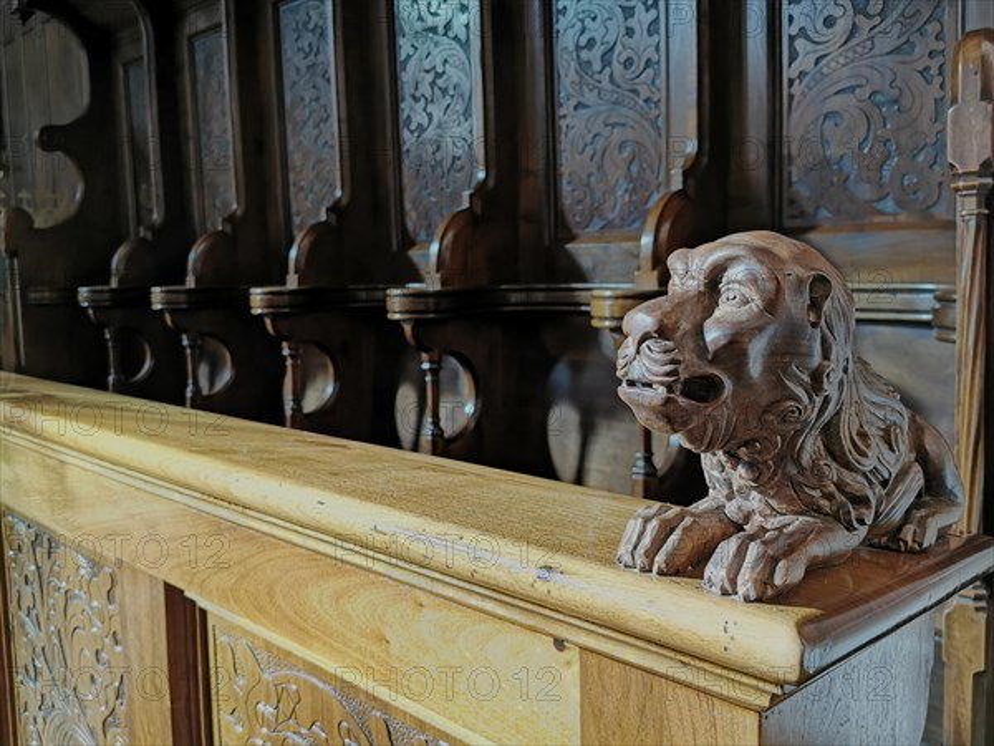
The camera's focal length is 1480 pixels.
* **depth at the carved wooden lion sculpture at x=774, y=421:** 1.14 metres
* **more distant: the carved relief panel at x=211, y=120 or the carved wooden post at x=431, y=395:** The carved relief panel
